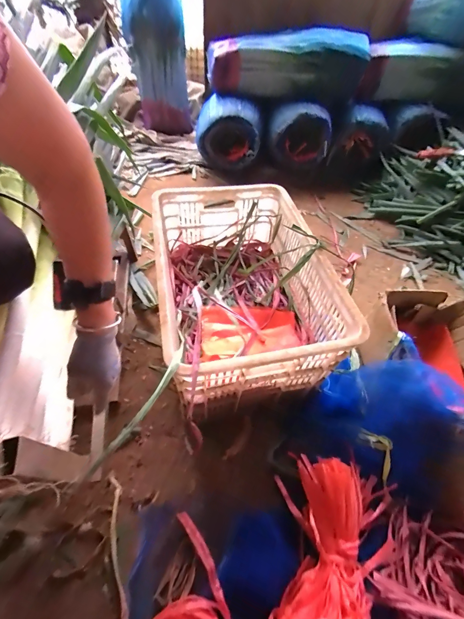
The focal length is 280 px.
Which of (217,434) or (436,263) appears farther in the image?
(436,263)

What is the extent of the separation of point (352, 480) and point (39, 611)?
576 mm

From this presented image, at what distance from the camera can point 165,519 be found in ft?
1.788

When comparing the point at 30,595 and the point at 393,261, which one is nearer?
the point at 30,595

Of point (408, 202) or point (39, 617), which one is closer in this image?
point (39, 617)

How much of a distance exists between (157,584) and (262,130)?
1.515 meters

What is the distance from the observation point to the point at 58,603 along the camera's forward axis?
0.463 m

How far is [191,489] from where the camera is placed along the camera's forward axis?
57.4 cm

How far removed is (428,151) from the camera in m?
1.114

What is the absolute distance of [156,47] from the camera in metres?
1.337

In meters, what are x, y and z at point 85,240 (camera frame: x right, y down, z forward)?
(-0.166, -0.078, 0.312)

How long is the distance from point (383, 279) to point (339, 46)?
887mm

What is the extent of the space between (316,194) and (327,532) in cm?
120.5

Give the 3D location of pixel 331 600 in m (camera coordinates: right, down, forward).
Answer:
(0.155, 0.455, 0.430)

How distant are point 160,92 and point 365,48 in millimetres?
958

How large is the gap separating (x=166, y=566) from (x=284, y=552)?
220mm

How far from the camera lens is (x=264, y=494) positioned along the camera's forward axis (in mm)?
578

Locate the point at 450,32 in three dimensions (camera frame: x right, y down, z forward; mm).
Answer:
(861, -1091, 1084)

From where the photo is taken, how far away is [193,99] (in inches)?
63.31

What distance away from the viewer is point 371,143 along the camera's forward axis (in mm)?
1162

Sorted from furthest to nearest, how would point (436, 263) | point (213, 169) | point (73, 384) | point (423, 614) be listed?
point (213, 169)
point (436, 263)
point (423, 614)
point (73, 384)

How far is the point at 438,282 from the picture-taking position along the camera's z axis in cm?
100.7

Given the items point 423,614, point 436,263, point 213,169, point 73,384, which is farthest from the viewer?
point 213,169
